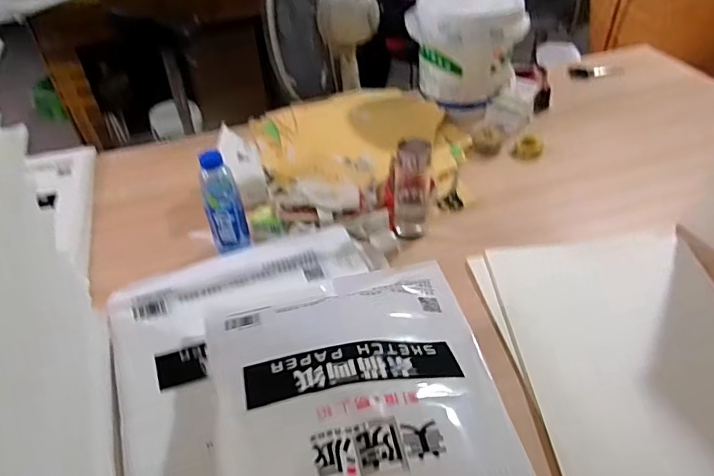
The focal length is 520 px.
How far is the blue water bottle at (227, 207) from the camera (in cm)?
93.9
